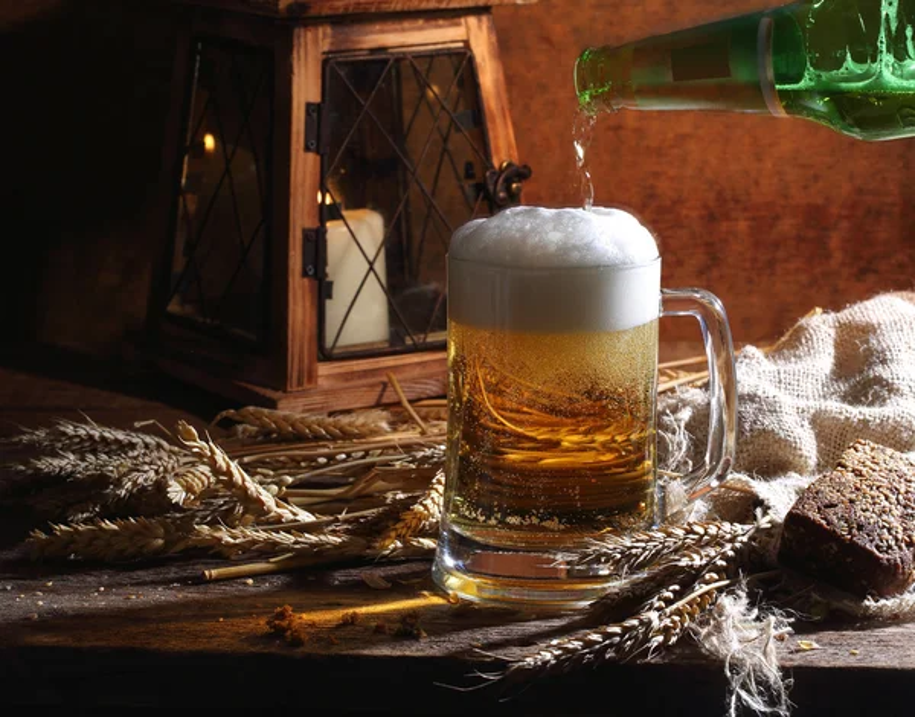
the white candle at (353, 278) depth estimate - 113 cm
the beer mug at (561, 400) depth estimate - 83 cm
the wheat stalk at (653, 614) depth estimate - 82 cm
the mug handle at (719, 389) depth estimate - 91 cm
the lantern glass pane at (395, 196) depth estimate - 114 cm
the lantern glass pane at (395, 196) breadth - 9 cm
